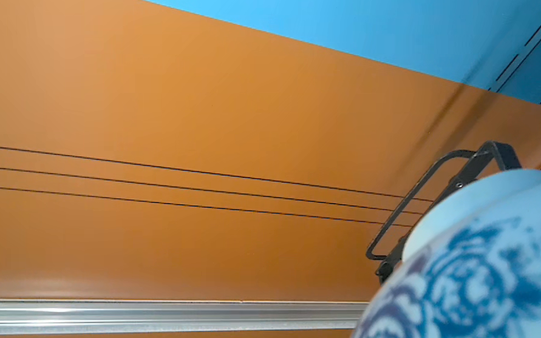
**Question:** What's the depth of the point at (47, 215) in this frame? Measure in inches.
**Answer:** 22.9 inches

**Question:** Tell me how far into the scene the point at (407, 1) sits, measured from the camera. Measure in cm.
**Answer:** 34.6 centimeters

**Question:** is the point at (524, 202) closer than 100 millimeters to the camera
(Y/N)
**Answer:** Y

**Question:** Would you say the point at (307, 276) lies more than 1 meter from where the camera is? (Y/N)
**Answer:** N

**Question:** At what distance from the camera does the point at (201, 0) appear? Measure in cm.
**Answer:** 35.3 centimeters

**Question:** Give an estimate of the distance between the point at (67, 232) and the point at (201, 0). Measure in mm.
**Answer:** 399 millimeters

